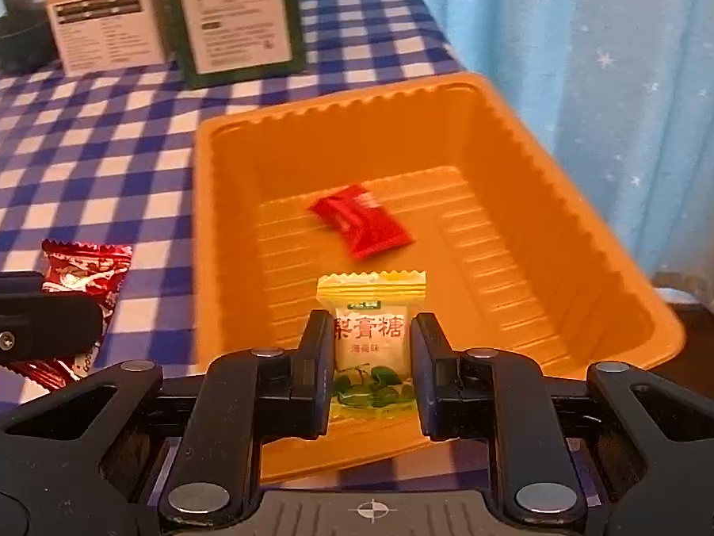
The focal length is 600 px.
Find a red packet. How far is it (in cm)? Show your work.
Location: (371, 231)
Opposite edges: (334, 193), (384, 250)
Apparent size = √((384 - 334)² + (250 - 193)²) = 76 px
Real size ≈ 5.1 cm
Distance = focal length × real size / apparent size = 600 × 5.1 / 76 = 40.3 cm
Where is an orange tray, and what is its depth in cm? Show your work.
Location: (525, 271)
Opposite edges: (195, 220), (606, 227)
Apparent size = √((606 - 195)² + (227 - 220)²) = 411 px
Real size ≈ 22.7 cm
Distance = focal length × real size / apparent size = 600 × 22.7 / 411 = 33.1 cm
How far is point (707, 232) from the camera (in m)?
1.090
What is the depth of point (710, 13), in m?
0.760
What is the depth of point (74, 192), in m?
0.457
